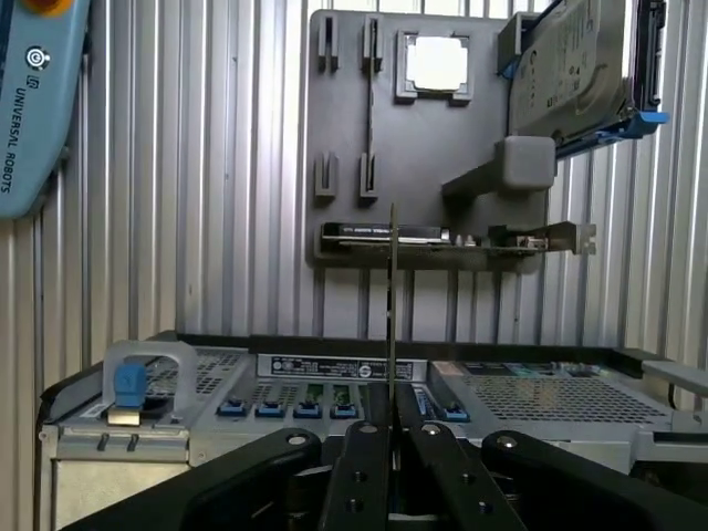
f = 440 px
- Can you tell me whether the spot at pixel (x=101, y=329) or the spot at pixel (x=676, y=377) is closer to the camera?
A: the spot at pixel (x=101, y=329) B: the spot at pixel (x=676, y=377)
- B: the spot at pixel (x=676, y=377)
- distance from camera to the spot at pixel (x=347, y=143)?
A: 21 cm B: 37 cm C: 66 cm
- B: 37 cm
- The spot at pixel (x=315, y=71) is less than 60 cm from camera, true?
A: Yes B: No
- A: Yes
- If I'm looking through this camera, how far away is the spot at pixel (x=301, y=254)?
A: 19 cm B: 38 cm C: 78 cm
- B: 38 cm
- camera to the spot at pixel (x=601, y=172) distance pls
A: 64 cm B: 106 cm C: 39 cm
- C: 39 cm
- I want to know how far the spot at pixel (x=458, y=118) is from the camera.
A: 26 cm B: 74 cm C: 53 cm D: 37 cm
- D: 37 cm
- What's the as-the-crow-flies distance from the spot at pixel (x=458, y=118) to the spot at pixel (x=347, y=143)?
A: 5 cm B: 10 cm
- B: 10 cm
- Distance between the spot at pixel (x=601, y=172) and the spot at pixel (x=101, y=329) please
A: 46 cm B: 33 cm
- A: 46 cm
